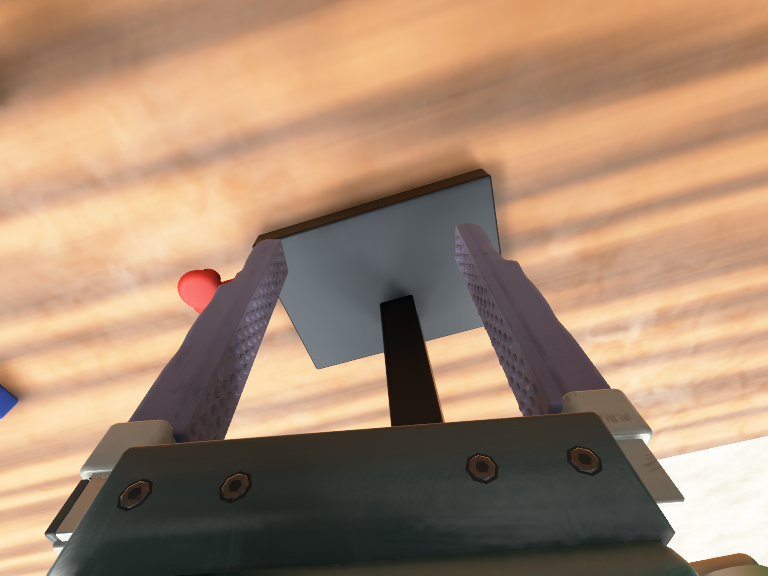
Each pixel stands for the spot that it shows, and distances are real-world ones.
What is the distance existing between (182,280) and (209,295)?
10mm

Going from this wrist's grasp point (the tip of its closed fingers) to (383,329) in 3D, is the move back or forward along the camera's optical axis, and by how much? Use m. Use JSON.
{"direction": "forward", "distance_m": 0.062}

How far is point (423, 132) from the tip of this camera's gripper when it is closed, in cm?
9.2

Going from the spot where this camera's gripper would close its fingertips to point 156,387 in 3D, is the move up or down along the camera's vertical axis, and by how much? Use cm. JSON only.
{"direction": "down", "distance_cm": 4.2}

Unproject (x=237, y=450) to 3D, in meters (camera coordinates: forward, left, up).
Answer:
(0.061, 0.024, -0.027)

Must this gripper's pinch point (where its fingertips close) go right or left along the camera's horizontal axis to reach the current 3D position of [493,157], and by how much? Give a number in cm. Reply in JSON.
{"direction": "right", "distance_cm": 7.3}

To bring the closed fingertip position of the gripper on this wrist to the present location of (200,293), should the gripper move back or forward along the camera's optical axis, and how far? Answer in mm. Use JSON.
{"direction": "back", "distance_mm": 32}

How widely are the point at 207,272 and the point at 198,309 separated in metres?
0.02

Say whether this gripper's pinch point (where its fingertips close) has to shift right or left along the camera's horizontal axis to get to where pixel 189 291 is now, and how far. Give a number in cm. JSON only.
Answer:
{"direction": "left", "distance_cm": 6.4}

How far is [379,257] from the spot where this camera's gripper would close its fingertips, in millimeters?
69

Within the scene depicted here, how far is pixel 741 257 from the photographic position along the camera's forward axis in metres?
0.28

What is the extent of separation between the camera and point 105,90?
0.640 feet

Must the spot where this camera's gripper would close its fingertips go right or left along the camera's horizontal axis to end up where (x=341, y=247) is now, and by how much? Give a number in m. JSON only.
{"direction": "left", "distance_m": 0.020}

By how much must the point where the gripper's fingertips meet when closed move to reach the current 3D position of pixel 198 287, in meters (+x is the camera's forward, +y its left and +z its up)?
(-0.034, 0.060, -0.018)

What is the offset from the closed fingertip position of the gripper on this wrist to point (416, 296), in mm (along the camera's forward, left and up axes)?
(87, -29, -24)

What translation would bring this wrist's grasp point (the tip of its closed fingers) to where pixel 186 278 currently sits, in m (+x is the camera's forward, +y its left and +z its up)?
(-0.035, 0.064, -0.014)

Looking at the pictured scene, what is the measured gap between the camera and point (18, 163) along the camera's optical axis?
0.692 feet

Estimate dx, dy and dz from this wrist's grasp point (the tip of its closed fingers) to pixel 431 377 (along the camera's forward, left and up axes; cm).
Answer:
(2.0, -3.0, -6.3)

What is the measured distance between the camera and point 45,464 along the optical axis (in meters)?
0.35
